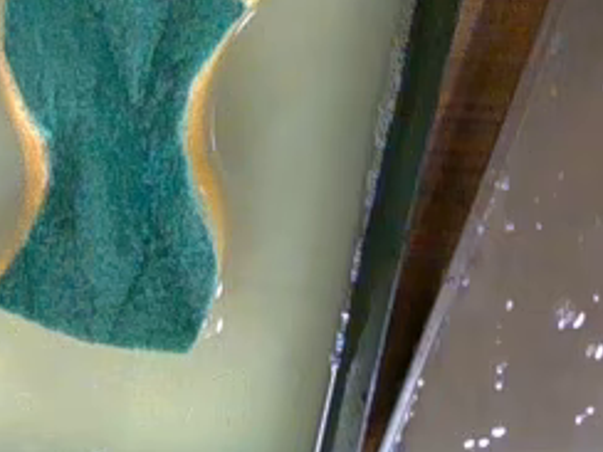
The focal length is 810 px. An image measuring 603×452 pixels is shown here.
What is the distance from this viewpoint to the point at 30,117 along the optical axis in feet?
0.774

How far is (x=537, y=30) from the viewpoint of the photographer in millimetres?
278

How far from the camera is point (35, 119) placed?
23.5cm

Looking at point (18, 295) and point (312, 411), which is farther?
point (312, 411)

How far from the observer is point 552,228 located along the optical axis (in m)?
0.299

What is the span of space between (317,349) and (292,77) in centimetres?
9.6

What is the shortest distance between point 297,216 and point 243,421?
0.078 metres

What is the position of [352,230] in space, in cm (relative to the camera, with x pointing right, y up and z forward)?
(1.8, -0.2, 27.5)

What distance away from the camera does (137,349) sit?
0.260 metres

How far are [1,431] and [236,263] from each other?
0.098 meters

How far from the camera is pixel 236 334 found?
0.280 metres

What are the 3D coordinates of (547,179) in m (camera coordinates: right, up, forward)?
(0.091, 0.017, 0.293)

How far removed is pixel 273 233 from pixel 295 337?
3.9cm

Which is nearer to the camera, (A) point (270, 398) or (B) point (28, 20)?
(B) point (28, 20)

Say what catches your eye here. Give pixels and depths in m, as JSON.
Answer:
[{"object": "sponge", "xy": [114, 139], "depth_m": 0.238}]

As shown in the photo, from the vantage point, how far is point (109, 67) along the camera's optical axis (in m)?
0.232

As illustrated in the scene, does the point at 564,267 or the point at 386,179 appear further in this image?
the point at 564,267

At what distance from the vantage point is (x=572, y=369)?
317 mm
